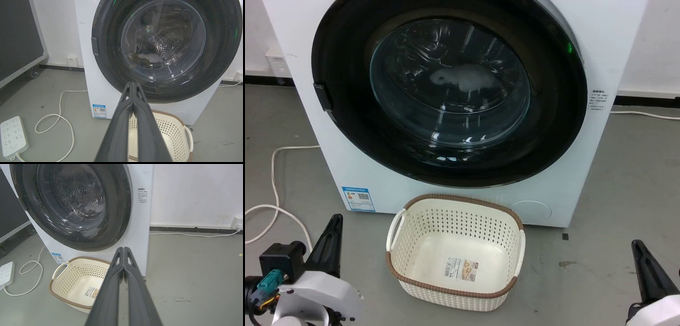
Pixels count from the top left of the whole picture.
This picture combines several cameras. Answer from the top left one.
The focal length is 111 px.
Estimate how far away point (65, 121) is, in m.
0.656
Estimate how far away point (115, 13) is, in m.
0.345
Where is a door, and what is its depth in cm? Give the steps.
Position in the image: (218, 44)
Opposite edges: (92, 51), (236, 51)
Span in pixels = 236 - 92 = 144 px
Physical span ≈ 49.2 cm
Distance from the camera = focal length * physical span / span in pixels = 111 * 49.2 / 144 = 37.9 cm
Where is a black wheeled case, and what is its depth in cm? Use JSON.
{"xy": [14, 44], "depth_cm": 71.1}
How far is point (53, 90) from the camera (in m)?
0.876
